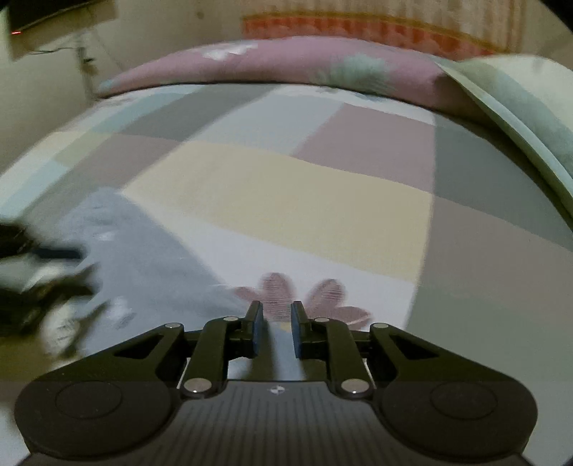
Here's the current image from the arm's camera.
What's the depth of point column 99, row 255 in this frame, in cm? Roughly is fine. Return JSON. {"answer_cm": 23}
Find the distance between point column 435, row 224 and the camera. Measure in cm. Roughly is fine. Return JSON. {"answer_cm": 22}
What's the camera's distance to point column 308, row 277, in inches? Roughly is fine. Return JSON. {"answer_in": 8}
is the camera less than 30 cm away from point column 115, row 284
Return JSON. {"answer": true}
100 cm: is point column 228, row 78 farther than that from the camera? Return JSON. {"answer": false}
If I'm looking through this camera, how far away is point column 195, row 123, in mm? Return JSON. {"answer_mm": 415}
